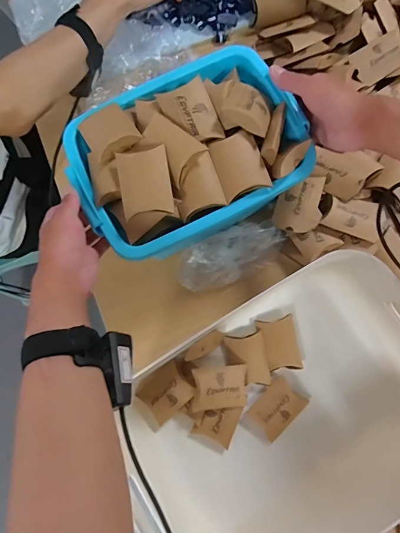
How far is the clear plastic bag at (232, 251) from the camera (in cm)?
54.7
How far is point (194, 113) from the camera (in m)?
0.410
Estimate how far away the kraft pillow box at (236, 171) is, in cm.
42.1
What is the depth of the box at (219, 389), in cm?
50.1
